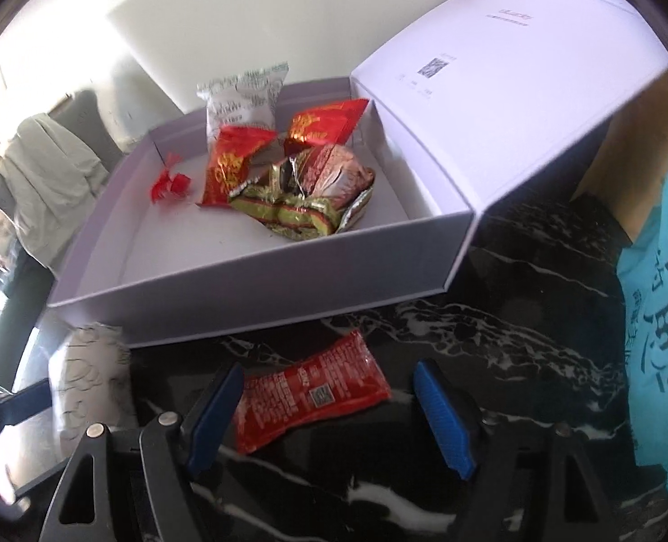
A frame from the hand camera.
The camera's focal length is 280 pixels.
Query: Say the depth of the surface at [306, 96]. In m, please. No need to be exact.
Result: about 0.24 m
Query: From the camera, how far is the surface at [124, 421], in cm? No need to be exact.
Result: about 9 cm
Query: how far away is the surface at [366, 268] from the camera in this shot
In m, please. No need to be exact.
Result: about 0.12 m
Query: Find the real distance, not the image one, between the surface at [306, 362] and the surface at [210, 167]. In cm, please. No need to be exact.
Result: about 16 cm
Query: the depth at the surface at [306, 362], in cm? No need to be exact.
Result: about 12 cm
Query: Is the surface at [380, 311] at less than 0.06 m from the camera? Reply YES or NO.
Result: NO
